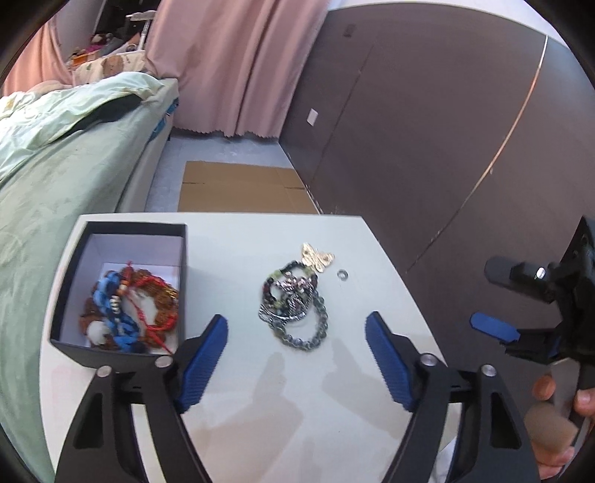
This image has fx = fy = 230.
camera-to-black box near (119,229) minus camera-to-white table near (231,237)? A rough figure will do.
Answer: -0.11 metres.
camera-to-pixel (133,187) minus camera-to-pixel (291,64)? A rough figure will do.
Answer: -0.59 metres.
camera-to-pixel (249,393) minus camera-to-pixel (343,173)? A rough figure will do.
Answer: -0.82 metres.
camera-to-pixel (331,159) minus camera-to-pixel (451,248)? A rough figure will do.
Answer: 0.51 metres.
